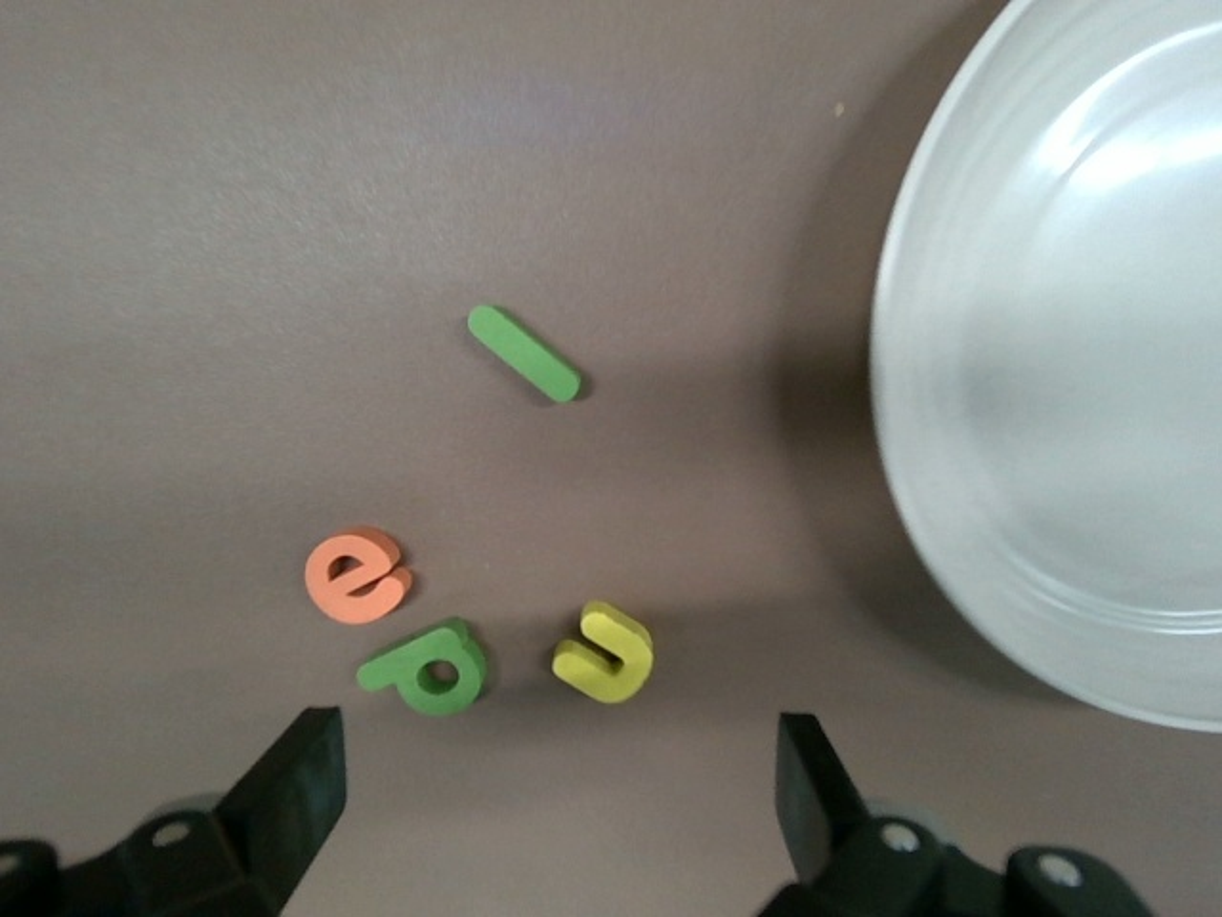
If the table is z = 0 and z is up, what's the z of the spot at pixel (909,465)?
22mm.
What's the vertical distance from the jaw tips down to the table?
45mm.
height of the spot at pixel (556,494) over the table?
0mm.
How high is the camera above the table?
192mm.
